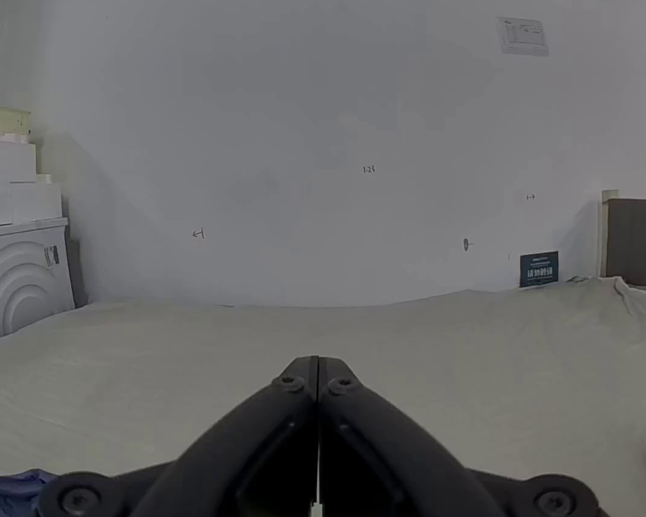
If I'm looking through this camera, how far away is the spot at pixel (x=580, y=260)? Its depth is about 115.1 centimeters.
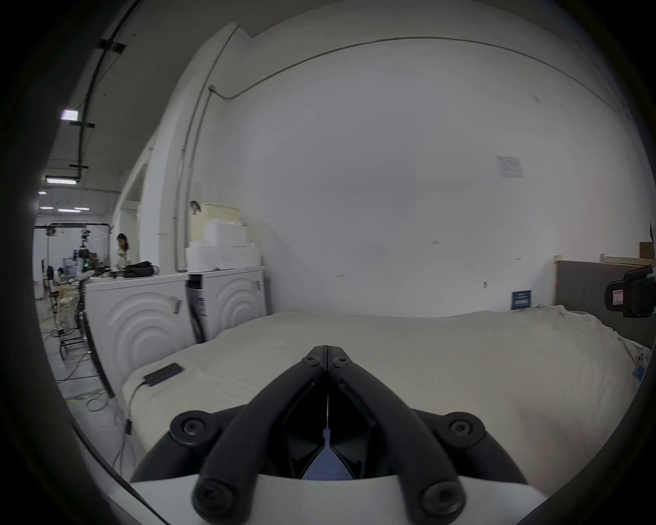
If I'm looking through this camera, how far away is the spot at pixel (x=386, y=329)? Its depth is about 94.4 centimeters.
